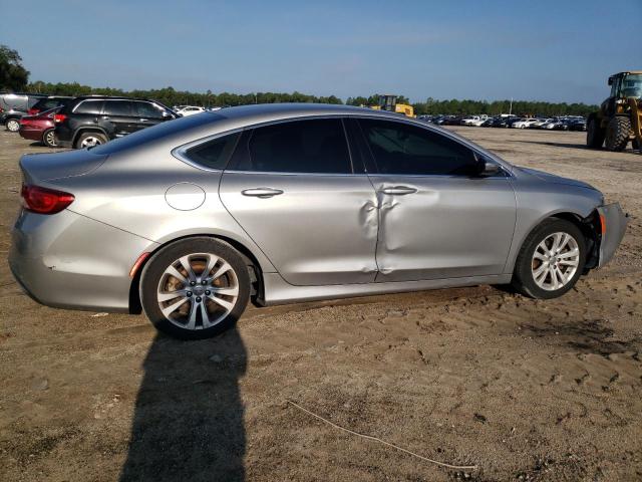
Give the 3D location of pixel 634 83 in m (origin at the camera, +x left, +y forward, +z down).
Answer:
(-12.66, 21.42, -6.34)

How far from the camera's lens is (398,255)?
160 inches

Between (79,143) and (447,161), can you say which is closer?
(447,161)

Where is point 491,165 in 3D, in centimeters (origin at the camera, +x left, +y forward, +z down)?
(-135, 421, -60)

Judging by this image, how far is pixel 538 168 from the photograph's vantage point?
49.1 feet

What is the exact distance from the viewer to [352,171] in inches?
156

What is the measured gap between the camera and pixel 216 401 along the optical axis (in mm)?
2961

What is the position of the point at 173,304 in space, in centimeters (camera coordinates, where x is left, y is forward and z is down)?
(100, 360, 43)

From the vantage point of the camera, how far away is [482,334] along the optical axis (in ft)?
13.0

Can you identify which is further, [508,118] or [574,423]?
[508,118]

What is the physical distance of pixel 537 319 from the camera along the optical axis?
4.27 metres

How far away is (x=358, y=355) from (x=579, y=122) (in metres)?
63.4

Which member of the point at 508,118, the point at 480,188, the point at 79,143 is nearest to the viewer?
the point at 480,188

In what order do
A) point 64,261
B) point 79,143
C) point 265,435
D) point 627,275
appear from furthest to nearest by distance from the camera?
point 79,143 > point 627,275 > point 64,261 > point 265,435

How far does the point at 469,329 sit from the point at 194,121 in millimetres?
2608

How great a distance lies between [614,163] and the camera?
16.8 metres

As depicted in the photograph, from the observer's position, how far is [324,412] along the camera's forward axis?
2.88 meters

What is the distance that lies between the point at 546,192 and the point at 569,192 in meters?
0.27

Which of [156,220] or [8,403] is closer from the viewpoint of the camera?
[8,403]

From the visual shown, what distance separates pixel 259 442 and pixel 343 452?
0.42 meters

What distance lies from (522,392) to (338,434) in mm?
1201

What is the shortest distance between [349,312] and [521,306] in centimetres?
151

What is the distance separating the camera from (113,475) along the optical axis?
234 cm
